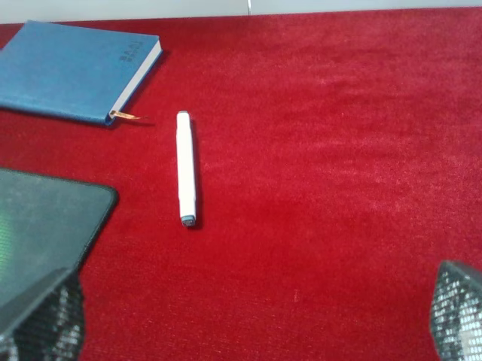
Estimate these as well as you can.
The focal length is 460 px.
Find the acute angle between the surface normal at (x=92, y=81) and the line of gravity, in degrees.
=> 1°
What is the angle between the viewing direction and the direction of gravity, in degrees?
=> 40°
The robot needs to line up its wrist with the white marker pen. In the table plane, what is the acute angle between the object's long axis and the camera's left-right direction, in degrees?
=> 84°
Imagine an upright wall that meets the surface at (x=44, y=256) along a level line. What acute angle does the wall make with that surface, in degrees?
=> 89°
